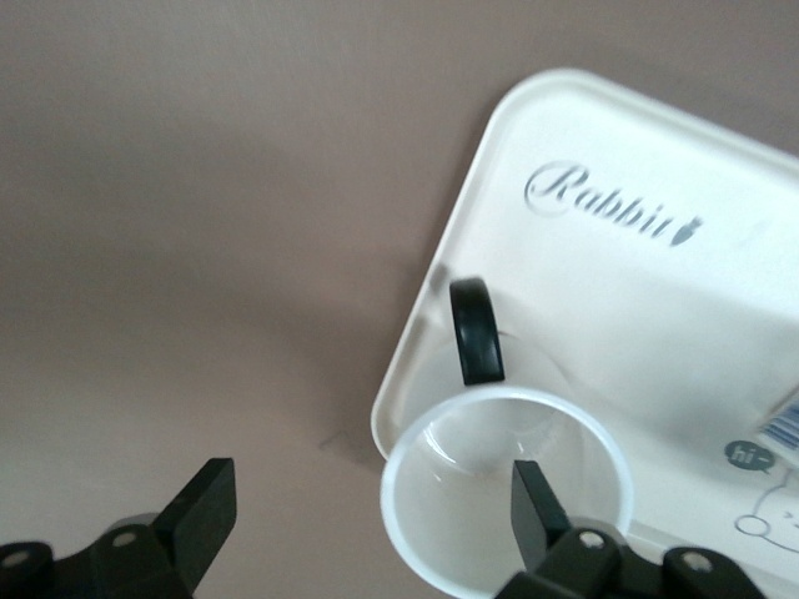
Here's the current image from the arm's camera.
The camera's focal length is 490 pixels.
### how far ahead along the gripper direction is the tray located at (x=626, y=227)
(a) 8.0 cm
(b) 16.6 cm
a

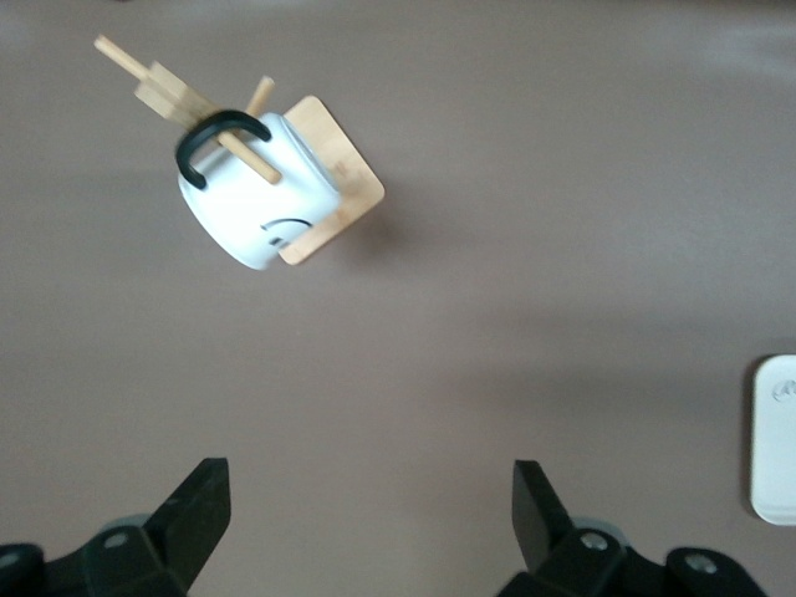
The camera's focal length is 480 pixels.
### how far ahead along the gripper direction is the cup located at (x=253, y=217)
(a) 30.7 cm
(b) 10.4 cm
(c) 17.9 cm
c

